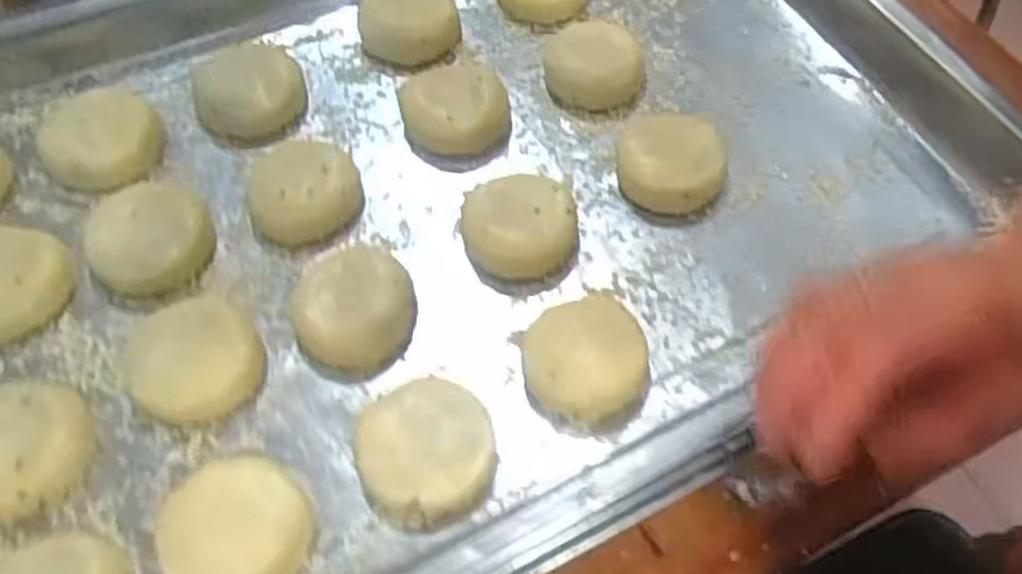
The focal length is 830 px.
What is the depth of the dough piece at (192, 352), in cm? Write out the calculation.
Edge pixels: (120, 361), (266, 361)
Physical size ≈ 7.0 cm
Apparent size = 266 - 120 = 146 px
Depth = focal length * physical size / apparent size = 830 * 7.0 / 146 = 39.8 cm
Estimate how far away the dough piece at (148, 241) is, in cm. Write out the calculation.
Edge pixels: (82, 240), (215, 240)
Physical size ≈ 6.9 cm
Apparent size = 215 - 82 = 133 px
Depth = focal length * physical size / apparent size = 830 * 6.9 / 133 = 43.1 cm
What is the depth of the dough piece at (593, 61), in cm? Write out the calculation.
Edge pixels: (542, 65), (645, 65)
Physical size ≈ 6.3 cm
Apparent size = 645 - 542 = 103 px
Depth = focal length * physical size / apparent size = 830 * 6.3 / 103 = 50.8 cm
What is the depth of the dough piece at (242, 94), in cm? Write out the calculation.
Edge pixels: (192, 94), (307, 94)
Physical size ≈ 6.8 cm
Apparent size = 307 - 192 = 115 px
Depth = focal length * physical size / apparent size = 830 * 6.8 / 115 = 49.1 cm
